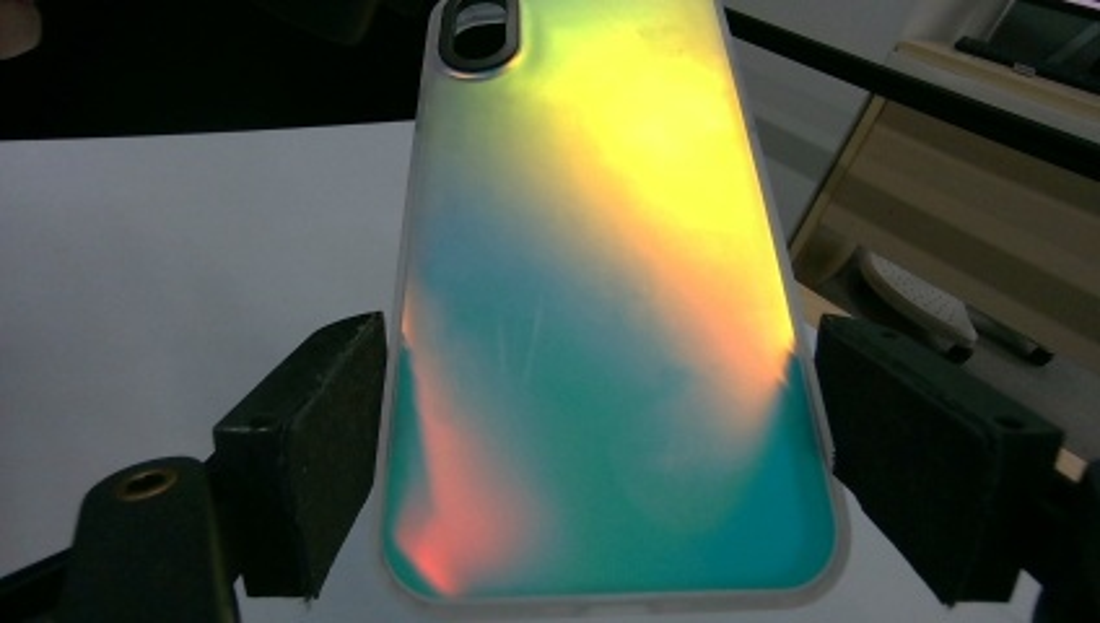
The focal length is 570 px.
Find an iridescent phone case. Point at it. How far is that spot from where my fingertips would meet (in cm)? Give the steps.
Where the fingertips would meet: pixel (593, 343), depth ≈ 11.2 cm
Iridescent phone case: pixel (597, 323), depth ≈ 9.6 cm
Forward = object depth - fingertip depth = 9.6 - 11.2 = -1.6 cm
Right of the fingertips ≈ 0.0 cm
Down from the fingertips ≈ -0.4 cm
Total distance = √(forward² + right² + down²) = √((-1.6)² + 0.0² + (-0.4)²) = 1.6 cm
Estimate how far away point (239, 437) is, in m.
0.061
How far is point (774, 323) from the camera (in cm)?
9.5
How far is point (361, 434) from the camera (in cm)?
8.3
